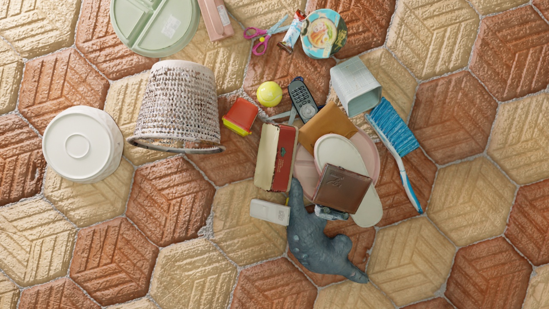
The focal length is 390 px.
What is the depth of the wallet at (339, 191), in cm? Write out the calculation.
Edges: (318, 182), (363, 197)
Real size across the view ~ 11.5 cm
Apparent size = sqrt((363 - 318)**2 + (197 - 182)**2) = 47 px
Distance from the camera = focal length * real size / apparent size = 390 * 11.5 / 47 = 95.4 cm
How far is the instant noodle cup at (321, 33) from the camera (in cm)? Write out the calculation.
Edges: (324, 8), (324, 58)
Real size across the view ~ 12.2 cm
Apparent size = 58 - 8 = 50 px
Distance from the camera = focal length * real size / apparent size = 390 * 12.2 / 50 = 95.2 cm
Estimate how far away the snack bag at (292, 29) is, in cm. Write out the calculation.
Edges: (304, 14), (283, 50)
Real size across the view ~ 10.5 cm
Apparent size = sqrt((304 - 283)**2 + (50 - 14)**2) = 42 px
Distance from the camera = focal length * real size / apparent size = 390 * 10.5 / 42 = 97.5 cm
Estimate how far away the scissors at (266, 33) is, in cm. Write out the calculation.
Edges: (243, 31), (288, 16)
Real size across the view ~ 12.0 cm
Apparent size = sqrt((288 - 243)**2 + (31 - 16)**2) = 47 px
Distance from the camera = focal length * real size / apparent size = 390 * 12.0 / 47 = 99.6 cm
